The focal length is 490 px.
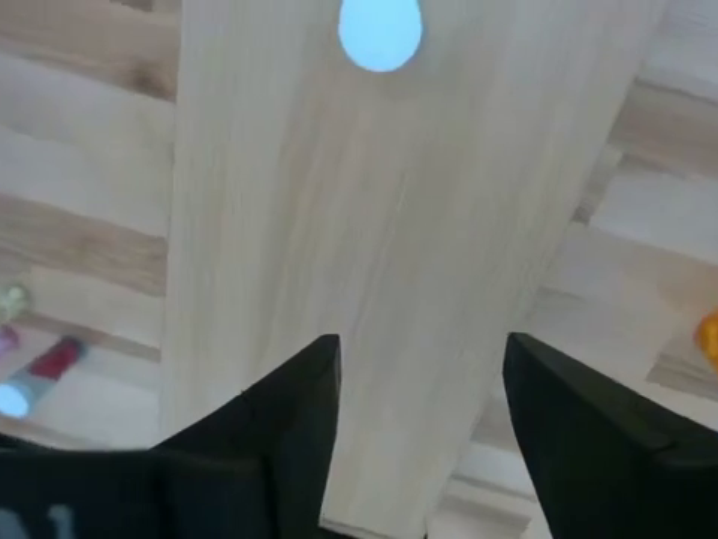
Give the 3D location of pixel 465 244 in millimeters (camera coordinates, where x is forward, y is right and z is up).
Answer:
(243, 54, 12)

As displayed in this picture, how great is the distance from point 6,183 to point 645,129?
1.244 ft

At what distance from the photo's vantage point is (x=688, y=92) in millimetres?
238

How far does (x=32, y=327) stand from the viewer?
0.361 m

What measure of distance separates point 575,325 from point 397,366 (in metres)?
0.119

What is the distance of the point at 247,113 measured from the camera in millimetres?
230

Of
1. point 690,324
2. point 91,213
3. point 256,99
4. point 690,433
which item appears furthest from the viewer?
point 91,213

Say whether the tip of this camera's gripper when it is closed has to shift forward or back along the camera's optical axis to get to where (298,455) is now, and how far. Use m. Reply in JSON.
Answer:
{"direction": "back", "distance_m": 0.035}

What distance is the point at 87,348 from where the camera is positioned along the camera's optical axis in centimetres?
36.3

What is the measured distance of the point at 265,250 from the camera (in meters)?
0.259

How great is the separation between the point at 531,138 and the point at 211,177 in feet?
0.508

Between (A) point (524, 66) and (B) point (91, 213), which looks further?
(B) point (91, 213)

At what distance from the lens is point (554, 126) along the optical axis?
0.215 meters

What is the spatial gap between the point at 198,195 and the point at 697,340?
1.009 ft

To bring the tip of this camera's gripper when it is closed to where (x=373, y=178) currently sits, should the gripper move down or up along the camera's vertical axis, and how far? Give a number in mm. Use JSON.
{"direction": "up", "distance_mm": 63}

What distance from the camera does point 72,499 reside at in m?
0.038

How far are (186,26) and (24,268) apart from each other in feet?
0.735

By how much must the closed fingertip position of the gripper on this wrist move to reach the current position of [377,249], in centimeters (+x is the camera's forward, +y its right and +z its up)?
(14.2, -0.5, 2.9)

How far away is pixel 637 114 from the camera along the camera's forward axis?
245 mm

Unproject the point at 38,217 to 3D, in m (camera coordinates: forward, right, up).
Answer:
(0.321, -0.208, 0.034)

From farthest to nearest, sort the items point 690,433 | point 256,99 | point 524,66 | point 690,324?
point 690,324
point 256,99
point 524,66
point 690,433

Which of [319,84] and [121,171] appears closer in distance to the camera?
[319,84]

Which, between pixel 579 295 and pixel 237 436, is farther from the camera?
pixel 579 295

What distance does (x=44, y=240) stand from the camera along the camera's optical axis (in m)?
0.328

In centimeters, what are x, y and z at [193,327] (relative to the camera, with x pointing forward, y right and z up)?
(28.5, -9.6, -3.3)

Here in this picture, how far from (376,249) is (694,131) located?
17.7 centimetres

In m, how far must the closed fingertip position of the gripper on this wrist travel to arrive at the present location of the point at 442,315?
0.156
